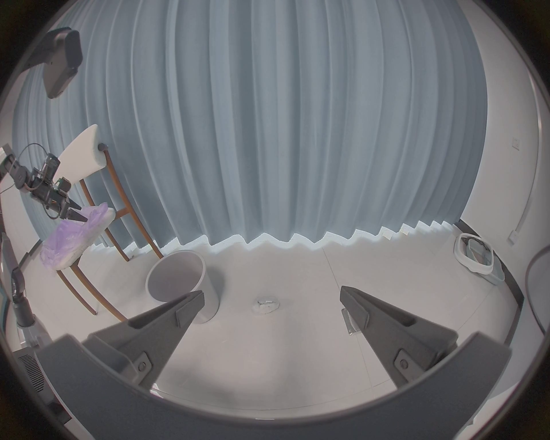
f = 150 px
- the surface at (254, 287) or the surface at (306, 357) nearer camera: the surface at (306, 357)
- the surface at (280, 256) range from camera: 784 mm
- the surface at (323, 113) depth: 488 mm
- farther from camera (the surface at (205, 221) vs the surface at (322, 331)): the surface at (205, 221)
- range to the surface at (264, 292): 618 mm
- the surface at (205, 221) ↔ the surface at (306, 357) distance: 730 mm
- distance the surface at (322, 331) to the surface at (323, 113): 826 mm
